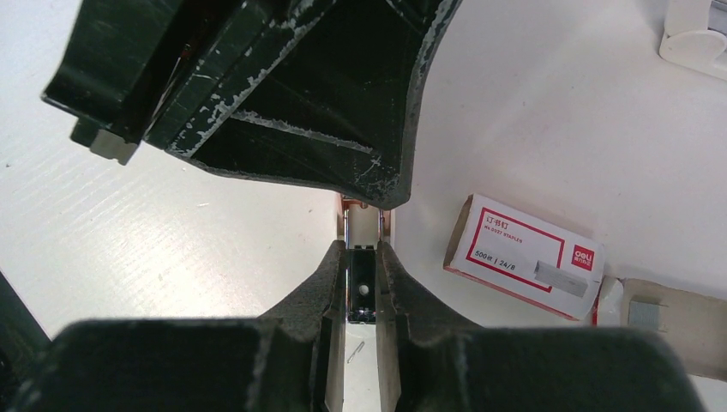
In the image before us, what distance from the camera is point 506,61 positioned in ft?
0.64

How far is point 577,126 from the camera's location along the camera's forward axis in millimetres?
193

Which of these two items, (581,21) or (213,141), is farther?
(581,21)

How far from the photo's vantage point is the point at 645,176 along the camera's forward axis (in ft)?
0.63

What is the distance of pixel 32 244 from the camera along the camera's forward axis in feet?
0.58

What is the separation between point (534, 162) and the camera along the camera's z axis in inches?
7.48

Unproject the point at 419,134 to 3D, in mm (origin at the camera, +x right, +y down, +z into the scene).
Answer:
(27, -37, 189)

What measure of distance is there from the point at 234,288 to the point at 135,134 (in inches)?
4.82

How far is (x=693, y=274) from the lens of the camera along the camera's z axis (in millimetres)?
187

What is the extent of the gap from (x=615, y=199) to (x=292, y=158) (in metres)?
0.17

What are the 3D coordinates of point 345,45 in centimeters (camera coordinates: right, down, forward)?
(-0.5, -3.4, 7.7)

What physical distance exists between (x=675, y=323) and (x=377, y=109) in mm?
184

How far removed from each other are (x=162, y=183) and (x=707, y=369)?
0.911 feet

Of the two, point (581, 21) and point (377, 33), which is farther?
point (581, 21)

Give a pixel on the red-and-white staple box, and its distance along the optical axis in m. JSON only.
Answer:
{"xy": [524, 256], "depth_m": 0.168}

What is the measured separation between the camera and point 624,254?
0.19 metres

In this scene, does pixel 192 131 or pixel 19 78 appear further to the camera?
pixel 19 78

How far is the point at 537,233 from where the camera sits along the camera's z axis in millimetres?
172
